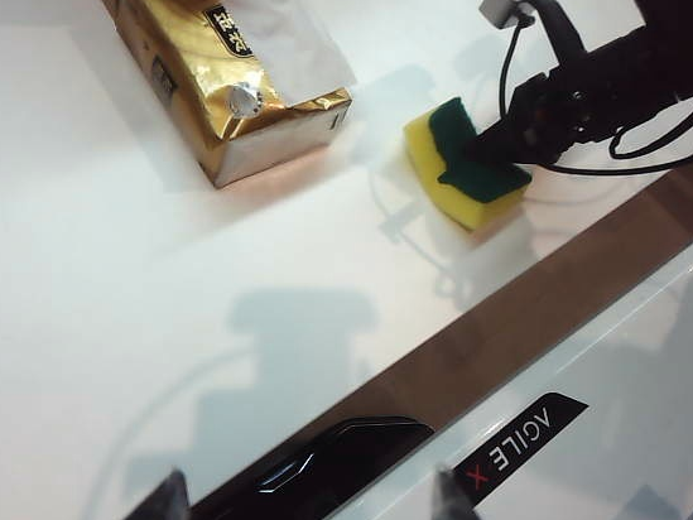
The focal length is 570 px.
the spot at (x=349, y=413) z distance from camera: 373 millimeters
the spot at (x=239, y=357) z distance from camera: 361 millimeters
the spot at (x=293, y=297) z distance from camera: 386 millimeters
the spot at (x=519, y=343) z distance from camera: 440 millimeters
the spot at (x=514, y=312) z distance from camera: 443 millimeters
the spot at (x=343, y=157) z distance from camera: 438 millimeters
